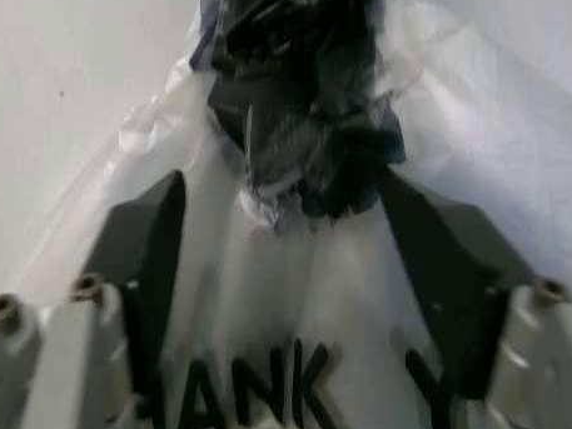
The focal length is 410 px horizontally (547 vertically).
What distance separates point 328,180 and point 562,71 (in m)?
0.112

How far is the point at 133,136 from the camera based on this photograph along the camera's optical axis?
0.178 meters

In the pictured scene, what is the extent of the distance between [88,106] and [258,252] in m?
0.112

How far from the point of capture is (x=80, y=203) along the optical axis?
0.184 metres

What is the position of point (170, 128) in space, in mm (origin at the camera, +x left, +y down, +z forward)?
(51, -28, 173)

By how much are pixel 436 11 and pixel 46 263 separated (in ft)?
0.638

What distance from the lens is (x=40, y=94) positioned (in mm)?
206

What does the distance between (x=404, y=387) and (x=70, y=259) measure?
0.146 metres

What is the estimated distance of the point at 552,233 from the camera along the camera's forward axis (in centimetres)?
14.3

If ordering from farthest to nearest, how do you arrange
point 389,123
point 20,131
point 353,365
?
point 20,131 → point 353,365 → point 389,123

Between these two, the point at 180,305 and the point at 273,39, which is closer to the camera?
the point at 273,39

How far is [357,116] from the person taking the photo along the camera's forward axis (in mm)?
125

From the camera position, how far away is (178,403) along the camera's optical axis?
182mm

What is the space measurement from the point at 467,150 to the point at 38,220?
0.699 ft

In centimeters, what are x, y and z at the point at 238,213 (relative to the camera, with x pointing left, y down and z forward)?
(2.1, 0.0, 17.2)

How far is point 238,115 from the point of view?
0.131 m

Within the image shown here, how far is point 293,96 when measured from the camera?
0.128 meters

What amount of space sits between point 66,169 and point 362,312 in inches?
6.37

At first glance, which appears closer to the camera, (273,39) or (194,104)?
(273,39)

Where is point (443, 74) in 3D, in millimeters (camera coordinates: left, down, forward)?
(-56, -38, 152)

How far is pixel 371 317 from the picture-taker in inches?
6.20

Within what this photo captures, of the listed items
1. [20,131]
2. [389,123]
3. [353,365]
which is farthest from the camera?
[20,131]
